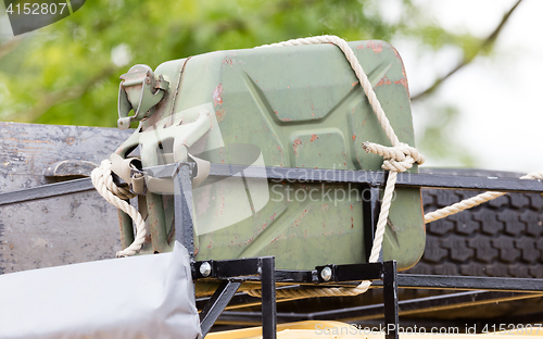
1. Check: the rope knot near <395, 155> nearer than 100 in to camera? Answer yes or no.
Yes
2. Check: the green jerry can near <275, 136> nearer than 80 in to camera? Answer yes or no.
Yes
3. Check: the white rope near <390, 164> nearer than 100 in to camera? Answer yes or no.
Yes
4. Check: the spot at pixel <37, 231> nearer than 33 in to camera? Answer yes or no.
No
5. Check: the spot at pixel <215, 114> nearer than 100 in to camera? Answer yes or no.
Yes
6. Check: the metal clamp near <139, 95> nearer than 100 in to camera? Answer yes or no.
Yes
